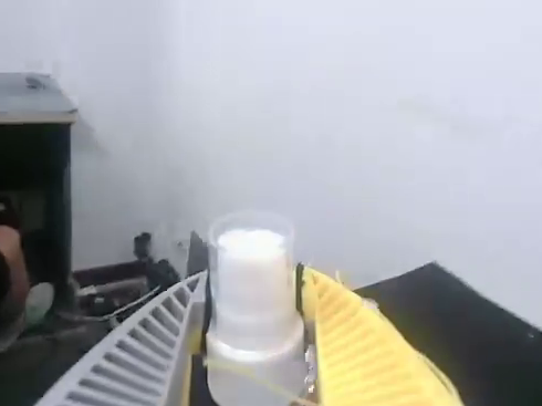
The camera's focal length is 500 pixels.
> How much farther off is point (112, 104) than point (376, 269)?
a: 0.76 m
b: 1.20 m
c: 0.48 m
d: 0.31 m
a
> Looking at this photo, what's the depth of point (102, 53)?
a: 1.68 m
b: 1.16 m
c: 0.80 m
a
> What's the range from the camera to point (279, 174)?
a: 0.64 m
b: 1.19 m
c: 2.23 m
b
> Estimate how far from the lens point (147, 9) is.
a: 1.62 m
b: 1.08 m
a
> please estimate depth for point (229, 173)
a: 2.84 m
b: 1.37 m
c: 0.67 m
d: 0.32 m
b
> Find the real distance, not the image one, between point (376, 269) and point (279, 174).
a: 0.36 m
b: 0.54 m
a
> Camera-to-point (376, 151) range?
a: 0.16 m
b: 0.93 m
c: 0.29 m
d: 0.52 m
b
